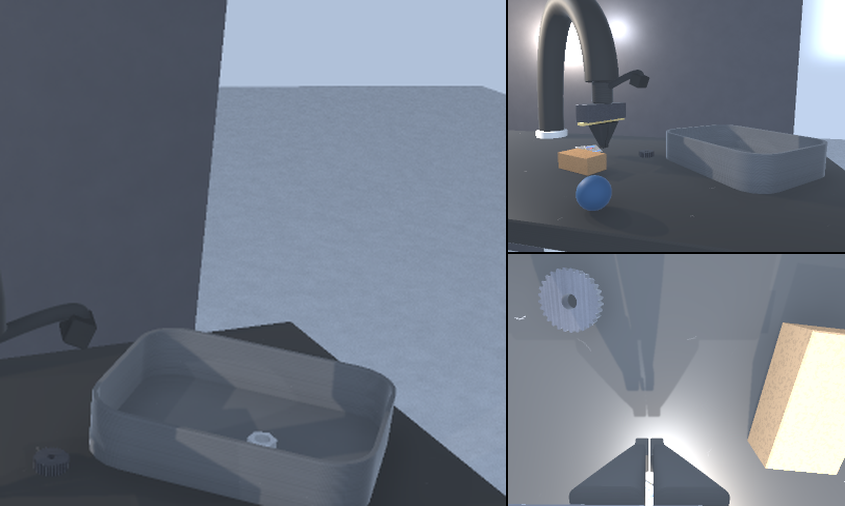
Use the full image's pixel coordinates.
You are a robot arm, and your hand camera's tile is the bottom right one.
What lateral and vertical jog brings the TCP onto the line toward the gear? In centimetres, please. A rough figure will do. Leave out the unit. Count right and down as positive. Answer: (-5, -9)
